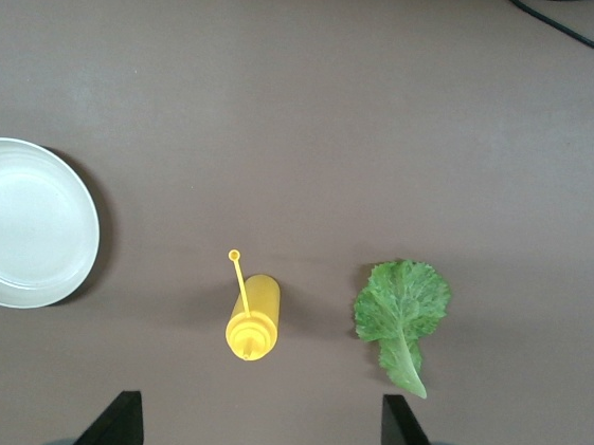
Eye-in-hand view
Does the green lettuce leaf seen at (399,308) lie within pixel columns width / 2 to width? Answer: Yes.
Suppose a straight sweep across the picture passes the green lettuce leaf and then the yellow squeeze bottle seen at (253,323). Does it end on the right or left side? Answer: Left.
